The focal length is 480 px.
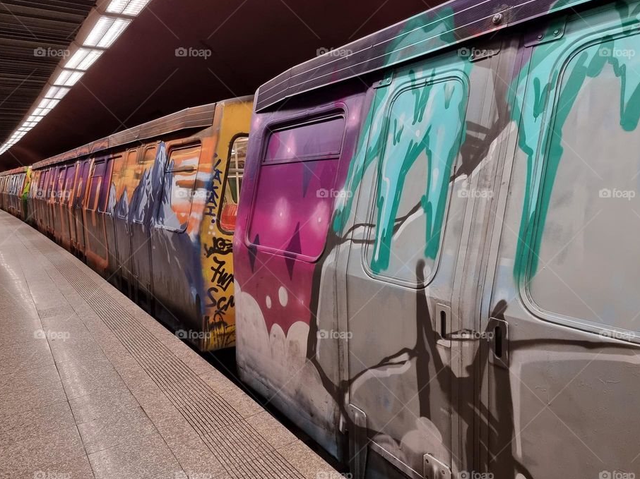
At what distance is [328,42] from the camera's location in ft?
33.4

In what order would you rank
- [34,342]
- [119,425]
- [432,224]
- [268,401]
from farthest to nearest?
1. [34,342]
2. [268,401]
3. [119,425]
4. [432,224]

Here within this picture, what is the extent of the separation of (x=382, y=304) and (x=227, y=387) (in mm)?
1538

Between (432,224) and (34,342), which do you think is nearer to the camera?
(432,224)

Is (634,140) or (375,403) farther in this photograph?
(375,403)

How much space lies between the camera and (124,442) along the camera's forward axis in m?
2.77

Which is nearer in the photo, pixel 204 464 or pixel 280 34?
pixel 204 464

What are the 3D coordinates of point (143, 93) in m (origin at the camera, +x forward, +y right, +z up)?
(16.00, -5.92, 4.92)

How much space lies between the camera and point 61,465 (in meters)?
2.59

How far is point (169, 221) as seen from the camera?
17.8 ft

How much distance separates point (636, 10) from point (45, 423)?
12.1 feet

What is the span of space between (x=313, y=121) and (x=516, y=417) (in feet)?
6.84

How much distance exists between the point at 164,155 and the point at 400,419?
4.49 metres

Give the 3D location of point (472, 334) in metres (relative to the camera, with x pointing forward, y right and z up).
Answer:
(1.85, 0.59, -0.37)

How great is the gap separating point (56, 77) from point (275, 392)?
13264mm

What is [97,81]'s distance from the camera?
14415 millimetres

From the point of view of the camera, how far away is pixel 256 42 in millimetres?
10815

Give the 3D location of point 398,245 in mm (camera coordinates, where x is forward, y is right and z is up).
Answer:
(2281, 377, -30)

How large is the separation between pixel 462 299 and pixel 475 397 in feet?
1.25

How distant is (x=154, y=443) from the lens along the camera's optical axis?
2.73m

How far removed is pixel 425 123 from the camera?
223cm

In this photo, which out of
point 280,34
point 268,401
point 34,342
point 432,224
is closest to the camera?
point 432,224

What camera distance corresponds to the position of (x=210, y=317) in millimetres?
4795
